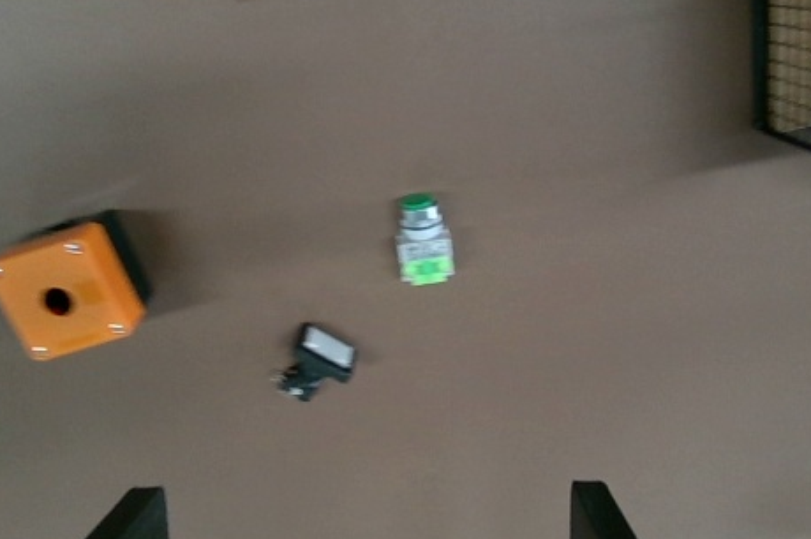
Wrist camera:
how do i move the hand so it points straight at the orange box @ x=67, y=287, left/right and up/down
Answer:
22.6 centimetres to the left and 0.5 centimetres up, then it's aligned.
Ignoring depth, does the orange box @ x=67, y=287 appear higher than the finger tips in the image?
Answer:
Yes.
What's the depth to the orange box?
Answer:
Estimated at 45.9 centimetres.
